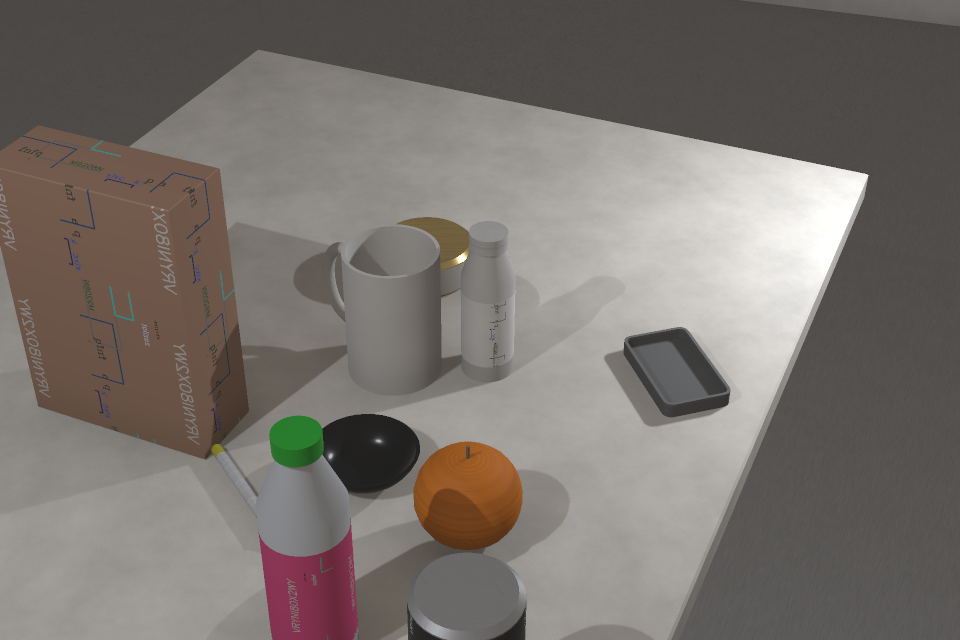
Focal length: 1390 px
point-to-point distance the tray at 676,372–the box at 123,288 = 0.437 m.
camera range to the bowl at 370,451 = 1.033 m.
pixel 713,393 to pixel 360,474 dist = 0.288 m.
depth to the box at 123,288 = 0.962 m.
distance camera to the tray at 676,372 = 1.113 m.
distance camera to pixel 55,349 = 1.031 m.
